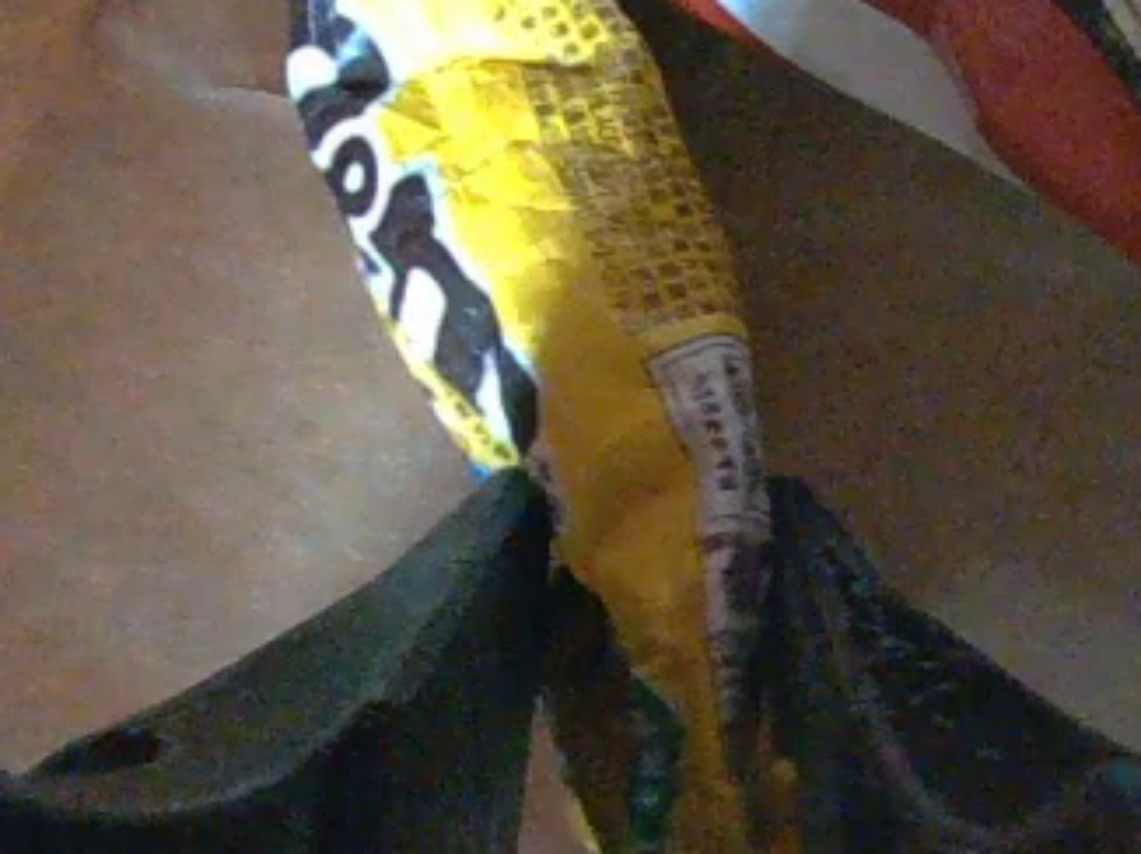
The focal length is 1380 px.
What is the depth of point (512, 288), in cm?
12.7
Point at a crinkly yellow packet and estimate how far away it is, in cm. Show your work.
Pixel: (512, 166)
Opposite edges: (423, 392), (732, 268)
Apparent span = sqrt((732 - 423)^2 + (392 - 268)^2) = 333 px
Actual span ≈ 3.4 cm
Depth = focal length * actual span / apparent span = 1380 * 3.4 / 333 = 14.1 cm
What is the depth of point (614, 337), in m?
0.12
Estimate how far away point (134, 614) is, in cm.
22.4
